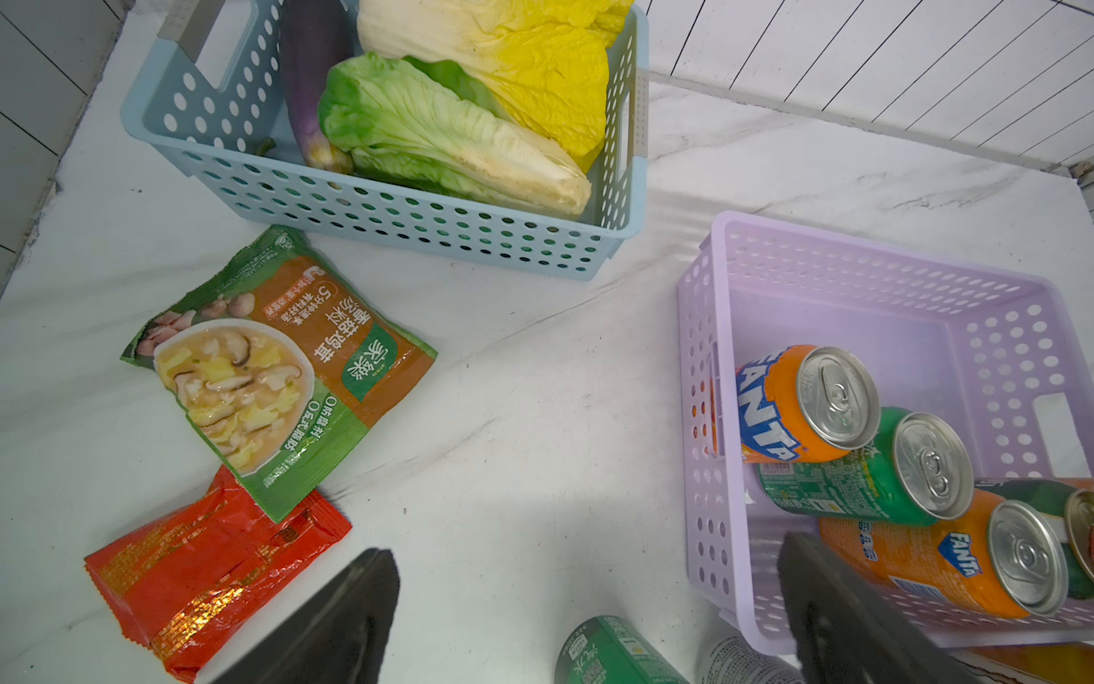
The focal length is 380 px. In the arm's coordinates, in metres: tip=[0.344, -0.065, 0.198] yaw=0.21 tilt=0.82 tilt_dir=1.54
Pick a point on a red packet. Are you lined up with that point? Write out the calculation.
Red packet: at (188, 575)
Where the gripper would land, going straight down: (501, 510)
Error right in the image ≈ -0.163 m
Error up in the image ≈ -0.026 m
Image right, in the arm's axes = (cos(yaw), sin(yaw)) = (cos(0.21), sin(0.21)) = (0.978, 0.208)
Image up, in the arm's axes = (-sin(yaw), cos(yaw)) = (-0.208, 0.978)
Move = error right · image right + error up · image up = -0.163 · (0.978, 0.208) + (-0.026) · (-0.208, 0.978) = (-0.154, -0.059) m
Target = tip + move = (0.344, -0.065) + (-0.154, -0.059) = (0.190, -0.124) m
Length of the move = √((-0.154)² + (-0.059)²) = 0.165 m
Lined up (within 0.02 m)? 0.165 ≥ 0.02, so no
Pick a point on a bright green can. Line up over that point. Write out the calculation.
Bright green can: at (902, 480)
Where the gripper would land, going straight down: (501, 510)
Error right in the image ≈ 0.203 m
Error up in the image ≈ 0.016 m
Image right, in the arm's axes = (cos(yaw), sin(yaw)) = (cos(0.21), sin(0.21)) = (0.978, 0.208)
Image up, in the arm's axes = (-sin(yaw), cos(yaw)) = (-0.208, 0.978)
Move = error right · image right + error up · image up = 0.203 · (0.978, 0.208) + 0.016 · (-0.208, 0.978) = (0.195, 0.058) m
Target = tip + move = (0.344, -0.065) + (0.195, 0.058) = (0.539, -0.007) m
Length of the move = √(0.195² + 0.058²) = 0.203 m
Lined up already (within 0.02 m)? 0.203 ≥ 0.02, so no
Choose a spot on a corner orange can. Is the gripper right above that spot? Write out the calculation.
Corner orange can: at (807, 393)
Where the gripper would land, going straight down: (501, 510)
Error right in the image ≈ 0.152 m
Error up in the image ≈ 0.060 m
Image right, in the arm's axes = (cos(yaw), sin(yaw)) = (cos(0.21), sin(0.21)) = (0.978, 0.208)
Image up, in the arm's axes = (-sin(yaw), cos(yaw)) = (-0.208, 0.978)
Move = error right · image right + error up · image up = 0.152 · (0.978, 0.208) + 0.060 · (-0.208, 0.978) = (0.136, 0.090) m
Target = tip + move = (0.344, -0.065) + (0.136, 0.090) = (0.480, 0.025) m
Length of the move = √(0.136² + 0.090²) = 0.163 m
Lined up (within 0.02 m)? 0.163 ≥ 0.02, so no
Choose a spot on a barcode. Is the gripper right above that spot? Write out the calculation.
Barcode: at (913, 587)
Where the gripper would land, going straight down: (501, 510)
Error right in the image ≈ 0.248 m
Error up in the image ≈ -0.043 m
Image right, in the arm's axes = (cos(yaw), sin(yaw)) = (cos(0.21), sin(0.21)) = (0.978, 0.208)
Image up, in the arm's axes = (-sin(yaw), cos(yaw)) = (-0.208, 0.978)
Move = error right · image right + error up · image up = 0.248 · (0.978, 0.208) + (-0.043) · (-0.208, 0.978) = (0.251, 0.010) m
Target = tip + move = (0.344, -0.065) + (0.251, 0.010) = (0.595, -0.055) m
Length of the move = √(0.251² + 0.010²) = 0.251 m
Lined up (within 0.02 m)? 0.251 ≥ 0.02, so no
